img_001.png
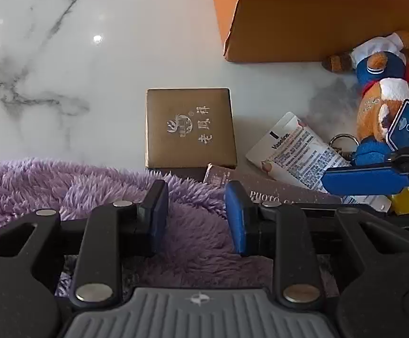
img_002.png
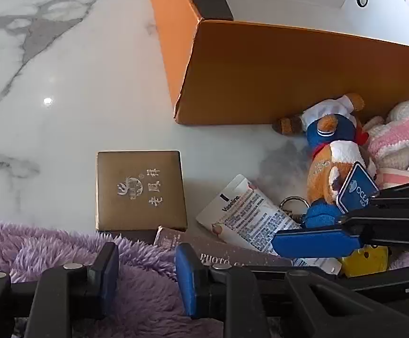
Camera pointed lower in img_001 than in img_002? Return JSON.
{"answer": "yes"}
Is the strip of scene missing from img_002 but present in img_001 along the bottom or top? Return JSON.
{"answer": "bottom"}
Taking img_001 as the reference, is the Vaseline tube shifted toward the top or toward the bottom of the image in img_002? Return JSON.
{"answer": "toward the bottom"}
